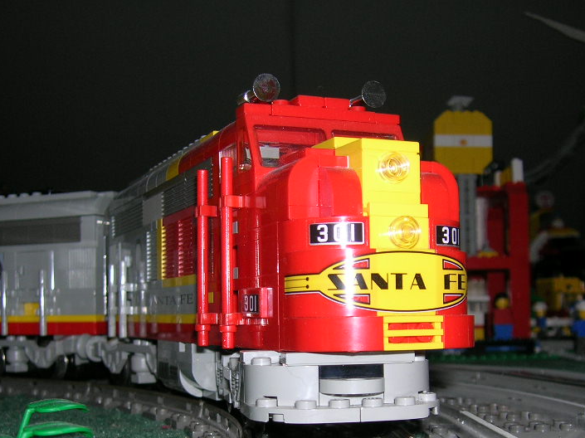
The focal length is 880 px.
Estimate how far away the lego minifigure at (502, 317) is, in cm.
78.5
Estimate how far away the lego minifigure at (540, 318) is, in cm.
88.5
